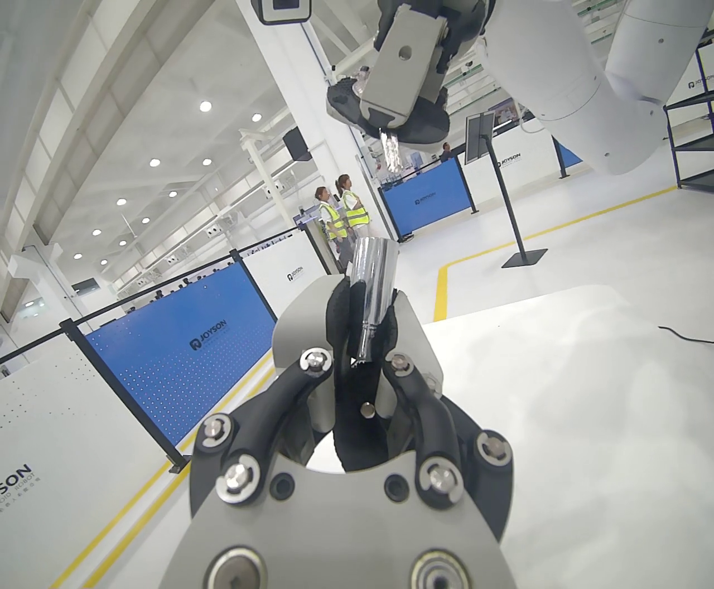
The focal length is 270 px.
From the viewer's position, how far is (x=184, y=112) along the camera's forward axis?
423.5 centimetres

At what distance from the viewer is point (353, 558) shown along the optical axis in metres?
0.048

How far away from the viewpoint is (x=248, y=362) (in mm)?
2555

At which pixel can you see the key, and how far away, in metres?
(394, 154), 0.112 metres

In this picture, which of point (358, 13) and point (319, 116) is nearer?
point (319, 116)

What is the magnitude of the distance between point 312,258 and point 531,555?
3878 mm

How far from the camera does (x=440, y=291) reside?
7.975 feet

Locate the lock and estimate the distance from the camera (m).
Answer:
(373, 278), 0.114 m

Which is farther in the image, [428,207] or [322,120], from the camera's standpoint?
[428,207]

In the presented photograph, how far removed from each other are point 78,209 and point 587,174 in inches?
338.03

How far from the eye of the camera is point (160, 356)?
1.927 m

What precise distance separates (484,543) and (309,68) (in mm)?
4813

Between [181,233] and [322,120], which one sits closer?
[322,120]

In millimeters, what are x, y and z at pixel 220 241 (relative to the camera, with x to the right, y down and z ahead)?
(-2595, -1229, 5658)

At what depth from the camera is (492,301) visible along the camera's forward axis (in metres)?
1.884

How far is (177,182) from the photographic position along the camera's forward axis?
5.372 metres

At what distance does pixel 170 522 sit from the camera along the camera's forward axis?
1.317 metres

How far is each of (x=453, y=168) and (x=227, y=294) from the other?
4287 millimetres

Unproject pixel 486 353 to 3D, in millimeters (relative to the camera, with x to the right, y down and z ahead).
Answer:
(277, 105, 505)
